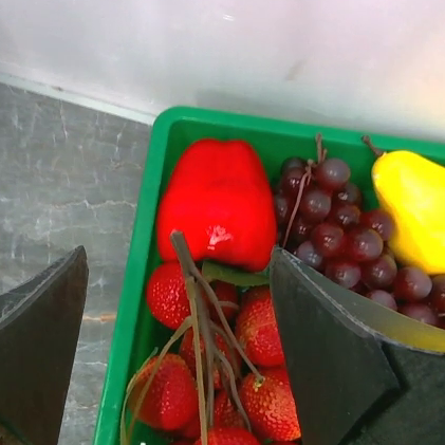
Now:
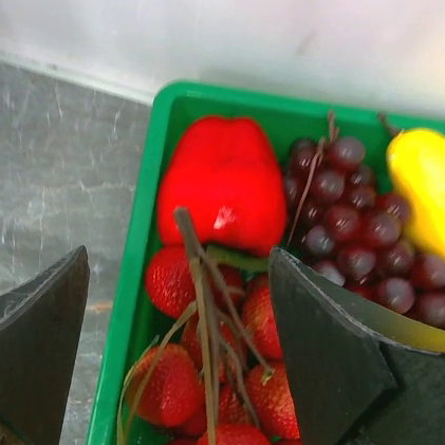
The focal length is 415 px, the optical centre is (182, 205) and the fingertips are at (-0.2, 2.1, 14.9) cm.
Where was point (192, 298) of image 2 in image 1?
[189, 312]
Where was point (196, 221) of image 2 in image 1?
[190, 243]
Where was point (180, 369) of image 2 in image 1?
[178, 377]
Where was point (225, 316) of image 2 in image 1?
[219, 328]
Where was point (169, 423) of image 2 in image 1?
[168, 427]
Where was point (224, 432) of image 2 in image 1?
[218, 435]
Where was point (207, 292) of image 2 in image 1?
[202, 307]
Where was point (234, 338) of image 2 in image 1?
[228, 348]
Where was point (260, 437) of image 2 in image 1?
[251, 439]
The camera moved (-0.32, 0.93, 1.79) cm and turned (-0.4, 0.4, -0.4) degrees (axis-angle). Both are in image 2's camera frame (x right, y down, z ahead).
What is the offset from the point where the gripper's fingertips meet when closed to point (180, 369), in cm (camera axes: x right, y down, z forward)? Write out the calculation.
Same point in image 1: (178, 377)
Lens distortion: small
Corrected for the turn = (178, 377) rotated by (0.4, -0.4, 0.4) degrees = (174, 374)
Disparity in x = 174 - 180 = -6 px, too small to triangulate
Depth by eye ≈ 19.1 cm
Right of the camera = (x - centre x) * depth / focal length = (180 - 182) * 19.1 / 415 = -0.1 cm
Down from the camera = (y - centre y) * depth / focal length = (369 - 205) * 19.1 / 415 = 7.5 cm
From the fingertips = (right, down, depth) - fingertips = (-0.1, 7.5, 19.1) - (-0.2, 2.1, 14.9) = (0.1, 5.4, 4.2) cm
Between the fingers? no
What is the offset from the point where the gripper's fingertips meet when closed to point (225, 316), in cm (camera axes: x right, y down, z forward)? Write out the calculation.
Same point in image 1: (219, 328)
Lens distortion: small
Corrected for the turn = (219, 328) rotated by (0.4, -0.4, 0.4) degrees = (215, 325)
Disparity in x = 215 - 225 = -10 px
Pixels from centre = 215 - 182 = 33 px
Depth = (focal length * move right - pixels from centre * move ahead) / disparity = (415 * (-0.32) - 33 * 1.79) / (-10) = (-132.8 - 59.07) / (-10) = -191.87 / (-10) = 19.2 cm
Right of the camera = (x - centre x) * depth / focal length = (225 - 182) * 19.2 / 415 = 2.0 cm
Down from the camera = (y - centre y) * depth / focal length = (316 - 205) * 19.2 / 415 = 5.1 cm
From the fingertips = (right, down, depth) - fingertips = (2.0, 5.1, 19.2) - (-0.2, 2.1, 14.9) = (2.2, 3.0, 4.3) cm
Between the fingers? no
